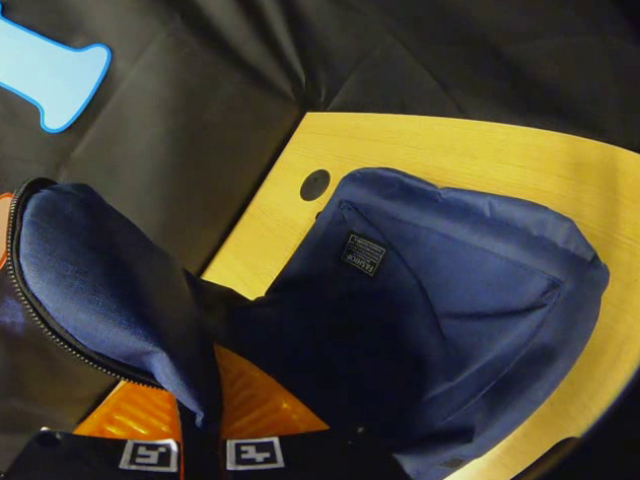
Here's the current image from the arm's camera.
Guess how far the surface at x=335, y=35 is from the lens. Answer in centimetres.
65.0
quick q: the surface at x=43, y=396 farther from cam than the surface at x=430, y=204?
Yep.
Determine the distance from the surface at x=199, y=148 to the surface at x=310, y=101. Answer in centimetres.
33.1
